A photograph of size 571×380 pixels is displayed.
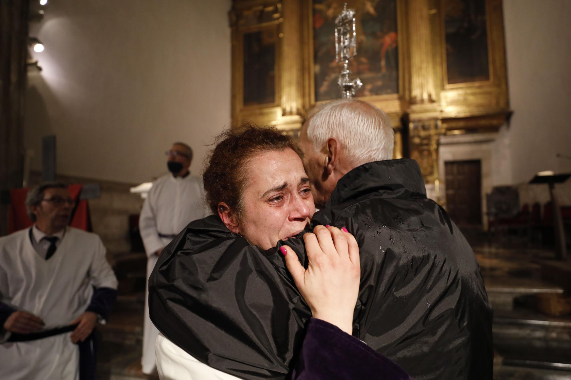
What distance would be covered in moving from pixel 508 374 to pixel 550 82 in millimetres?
7046

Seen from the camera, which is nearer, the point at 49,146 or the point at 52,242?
the point at 52,242

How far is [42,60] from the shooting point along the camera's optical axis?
4641 mm

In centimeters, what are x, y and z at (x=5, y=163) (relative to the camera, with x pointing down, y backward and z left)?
(-28, -386, 300)

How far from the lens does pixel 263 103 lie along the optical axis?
470 inches

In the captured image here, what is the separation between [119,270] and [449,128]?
9.53 meters

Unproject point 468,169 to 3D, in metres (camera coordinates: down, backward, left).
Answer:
(-0.61, -10.86, -5.52)

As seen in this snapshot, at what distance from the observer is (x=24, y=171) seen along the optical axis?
4.07 m

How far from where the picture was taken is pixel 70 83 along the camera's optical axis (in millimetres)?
5090

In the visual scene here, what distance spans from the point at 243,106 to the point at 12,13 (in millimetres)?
8289

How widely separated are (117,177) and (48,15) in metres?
2.51

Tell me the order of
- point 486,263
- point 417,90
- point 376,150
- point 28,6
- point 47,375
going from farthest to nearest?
point 417,90 → point 486,263 → point 28,6 → point 47,375 → point 376,150

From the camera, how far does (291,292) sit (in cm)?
89

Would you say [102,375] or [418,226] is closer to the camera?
[418,226]

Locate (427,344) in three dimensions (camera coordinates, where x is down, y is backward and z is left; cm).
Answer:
(41, -95, -38)

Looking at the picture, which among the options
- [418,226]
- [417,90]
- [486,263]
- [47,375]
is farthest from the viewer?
[417,90]

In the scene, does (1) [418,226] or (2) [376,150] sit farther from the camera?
(2) [376,150]

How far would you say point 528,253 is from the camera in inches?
253

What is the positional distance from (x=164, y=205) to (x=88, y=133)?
8.19ft

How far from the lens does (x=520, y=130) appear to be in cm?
942

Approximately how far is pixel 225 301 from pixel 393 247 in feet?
1.48

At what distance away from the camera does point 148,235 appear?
151 inches

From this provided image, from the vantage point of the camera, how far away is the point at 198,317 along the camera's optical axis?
847 mm
